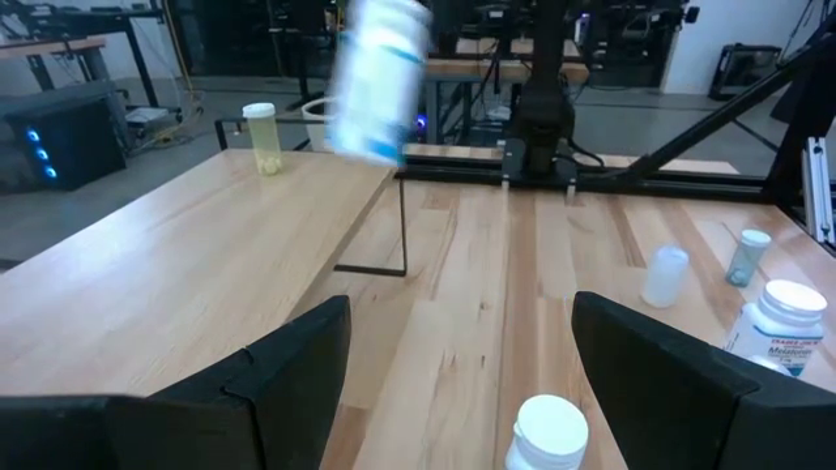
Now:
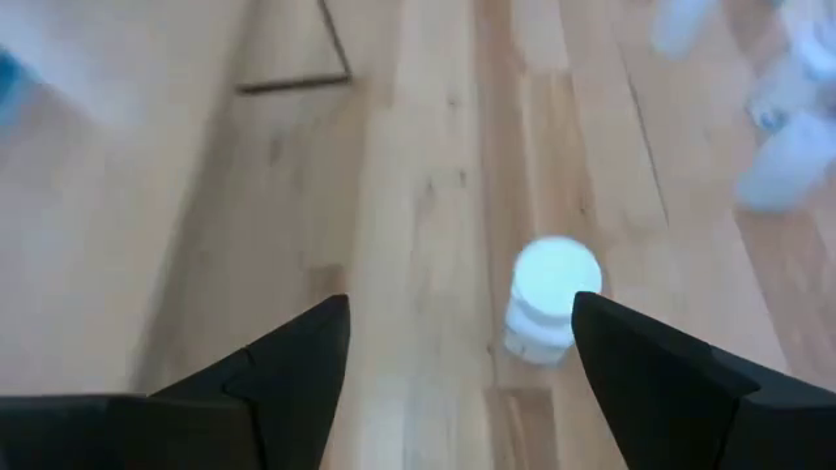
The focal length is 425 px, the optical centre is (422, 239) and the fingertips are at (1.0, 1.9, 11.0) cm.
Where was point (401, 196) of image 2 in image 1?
[430, 366]
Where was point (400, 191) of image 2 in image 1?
[428, 361]
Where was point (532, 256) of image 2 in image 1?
[533, 403]
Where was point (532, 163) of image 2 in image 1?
[541, 361]
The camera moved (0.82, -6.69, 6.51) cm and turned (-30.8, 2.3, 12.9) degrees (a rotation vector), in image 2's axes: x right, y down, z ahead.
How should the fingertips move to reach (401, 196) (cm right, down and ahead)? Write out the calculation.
Same point in image 1: (430, 366)
Lens distortion: small
With the camera's turn undone = (430, 366) rotated by (30.8, -2.3, -12.9) degrees = (414, 131)
Disparity in y = 131 - 196 = -65 px
Pixels from centre = 131 - 239 = -108 px
Depth = (focal length * move down - pixels from centre * move ahead) / disparity = (425 * (-6.69) - (-108) * 6.51) / (-65) = (-2843.25 - (-703.08)) / (-65) = -2140.17 / (-65) = 32.9 cm
Right of the camera = (x - centre x) * depth / focal length = (401 - 422) * 32.9 / 425 = -1.6 cm
Down from the camera = (y - centre y) * depth / focal length = (196 - 239) * 32.9 / 425 = -3.3 cm
Offset = (right, down, depth) - fingertips = (-1.6, -3.3, 32.9) - (1.0, 1.9, 11.0) = (-2.6, -5.2, 21.9) cm
If I closed now, would that point be between the fingertips? no
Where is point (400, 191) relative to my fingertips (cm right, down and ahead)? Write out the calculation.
Same point in image 1: (428, 361)
Lens distortion: small
With the camera's turn undone = (428, 361) rotated by (30.8, -2.3, -12.9) degrees = (411, 126)
Disparity in y = 126 - 191 = -65 px
Pixels from centre = 126 - 239 = -113 px
Depth = (focal length * move down - pixels from centre * move ahead) / disparity = (425 * (-6.69) - (-113) * 6.51) / (-65) = (-2843.25 - (-735.63)) / (-65) = -2107.62 / (-65) = 32.4 cm
Right of the camera = (x - centre x) * depth / focal length = (400 - 422) * 32.4 / 425 = -1.7 cm
Down from the camera = (y - centre y) * depth / focal length = (191 - 239) * 32.4 / 425 = -3.7 cm
Offset = (right, down, depth) - fingertips = (-1.7, -3.7, 32.4) - (1.0, 1.9, 11.0) = (-2.7, -5.6, 21.4) cm
If I closed now, would that point be between the fingertips? no
